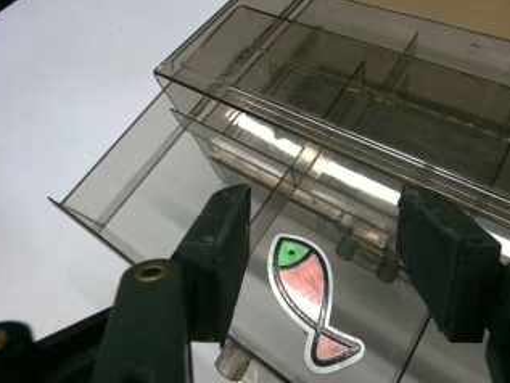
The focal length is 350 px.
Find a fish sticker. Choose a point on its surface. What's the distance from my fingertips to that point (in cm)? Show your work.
Where the fingertips would meet: at (323, 209), depth ≈ 11.2 cm
Fish sticker: at (309, 300), depth ≈ 11.4 cm
Forward = object depth - fingertip depth = 11.4 - 11.2 = 0.2 cm
Right of the fingertips ≈ -0.4 cm
Down from the fingertips ≈ 3.0 cm
Total distance = sqrt(forward^2 + right^2 + down^2) = sqrt(0.2^2 + (-0.4)^2 + 3.0^2) = 3.0 cm
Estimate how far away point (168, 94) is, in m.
0.163
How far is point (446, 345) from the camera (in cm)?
18.2
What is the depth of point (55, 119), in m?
0.308
